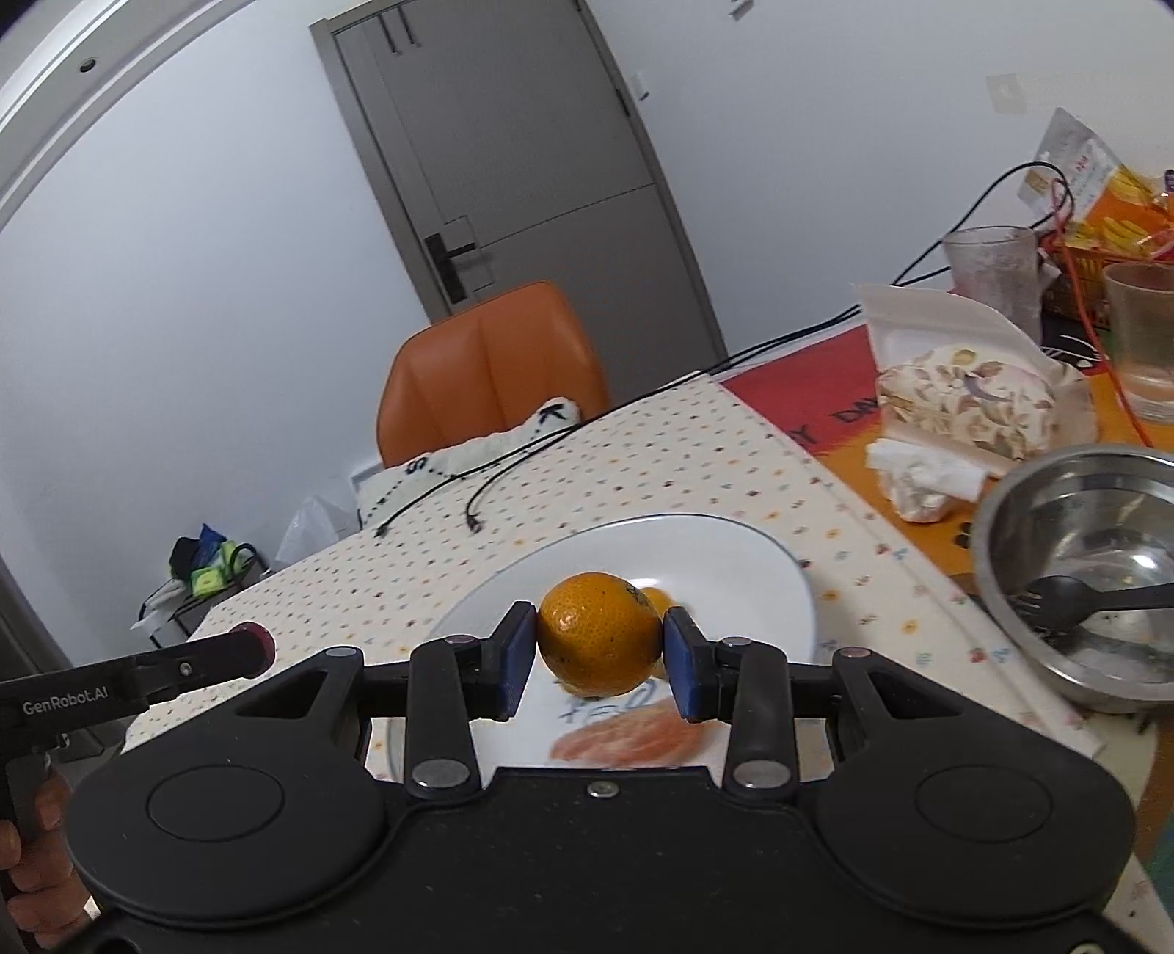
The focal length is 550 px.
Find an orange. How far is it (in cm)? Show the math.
Pixel: (596, 624)
Edges: (599, 572), (599, 696)
Size in pixels = 696 - 572 = 124 px
Physical size: about 3.1 cm
Distance = focal length * physical size / size in pixels = 550 * 3.1 / 124 = 13.8 cm
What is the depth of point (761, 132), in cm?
96.8
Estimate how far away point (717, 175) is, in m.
1.266
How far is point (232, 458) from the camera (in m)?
1.647
